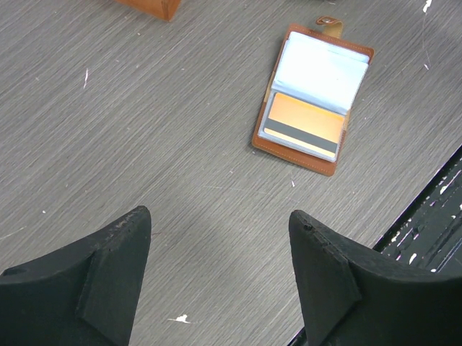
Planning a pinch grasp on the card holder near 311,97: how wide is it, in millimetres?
100 millimetres

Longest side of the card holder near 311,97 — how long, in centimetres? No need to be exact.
17 centimetres

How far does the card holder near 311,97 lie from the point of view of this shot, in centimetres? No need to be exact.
36 centimetres

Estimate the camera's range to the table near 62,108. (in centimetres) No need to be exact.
36 centimetres

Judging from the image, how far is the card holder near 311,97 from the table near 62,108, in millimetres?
287 millimetres

